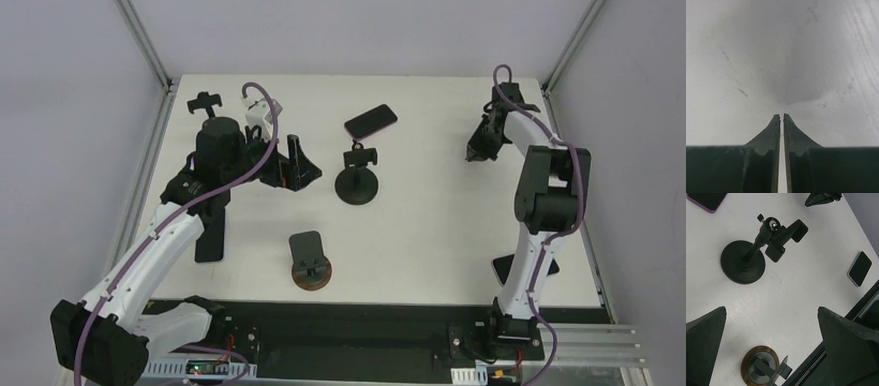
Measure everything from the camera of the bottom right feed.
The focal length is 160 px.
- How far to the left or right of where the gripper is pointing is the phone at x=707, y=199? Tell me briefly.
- 15.8cm left or so.
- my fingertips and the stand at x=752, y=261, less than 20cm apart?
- nope
